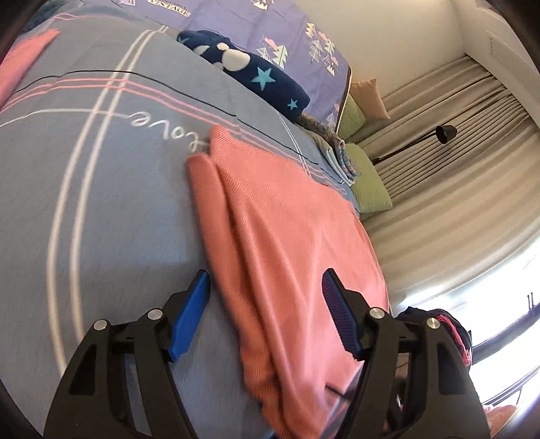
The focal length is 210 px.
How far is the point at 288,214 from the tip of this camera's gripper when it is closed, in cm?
7.4

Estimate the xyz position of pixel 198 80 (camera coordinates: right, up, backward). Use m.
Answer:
(-0.088, 0.177, -0.211)

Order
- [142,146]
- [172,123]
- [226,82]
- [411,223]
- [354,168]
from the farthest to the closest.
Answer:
[411,223]
[354,168]
[226,82]
[172,123]
[142,146]

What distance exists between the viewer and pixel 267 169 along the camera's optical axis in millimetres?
203

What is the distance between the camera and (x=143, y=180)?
0.358 ft

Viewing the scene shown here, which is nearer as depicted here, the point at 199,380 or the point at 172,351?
the point at 172,351

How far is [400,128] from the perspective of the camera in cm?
127.4

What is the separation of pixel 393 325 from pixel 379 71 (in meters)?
1.830

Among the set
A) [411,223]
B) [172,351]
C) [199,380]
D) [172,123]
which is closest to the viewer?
[172,351]

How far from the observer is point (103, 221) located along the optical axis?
0.081 metres

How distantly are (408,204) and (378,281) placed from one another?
116.7cm

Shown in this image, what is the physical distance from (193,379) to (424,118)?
186.3 centimetres

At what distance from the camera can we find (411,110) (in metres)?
1.214

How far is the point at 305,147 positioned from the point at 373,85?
1.222 metres

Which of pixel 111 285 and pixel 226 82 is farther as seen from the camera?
pixel 226 82

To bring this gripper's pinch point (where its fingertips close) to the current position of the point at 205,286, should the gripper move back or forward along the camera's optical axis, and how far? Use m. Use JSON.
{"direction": "back", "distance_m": 0.027}

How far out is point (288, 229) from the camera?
0.571ft

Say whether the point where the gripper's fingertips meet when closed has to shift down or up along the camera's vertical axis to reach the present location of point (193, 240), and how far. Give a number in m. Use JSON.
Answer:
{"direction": "up", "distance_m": 0.022}

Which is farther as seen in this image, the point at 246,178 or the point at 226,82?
the point at 226,82

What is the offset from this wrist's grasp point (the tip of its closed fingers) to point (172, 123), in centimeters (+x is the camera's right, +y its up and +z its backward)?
(-8.0, 11.6, -1.7)

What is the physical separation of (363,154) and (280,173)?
4.489 ft

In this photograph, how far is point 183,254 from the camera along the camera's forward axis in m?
0.111

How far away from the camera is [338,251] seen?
0.855ft

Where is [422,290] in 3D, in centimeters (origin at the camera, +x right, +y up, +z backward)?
(102.9, -46.9, -104.1)

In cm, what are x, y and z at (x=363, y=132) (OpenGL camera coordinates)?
(79.4, 72.2, -148.9)

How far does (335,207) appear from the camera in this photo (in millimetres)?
332

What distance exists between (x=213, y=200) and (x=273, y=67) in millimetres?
429
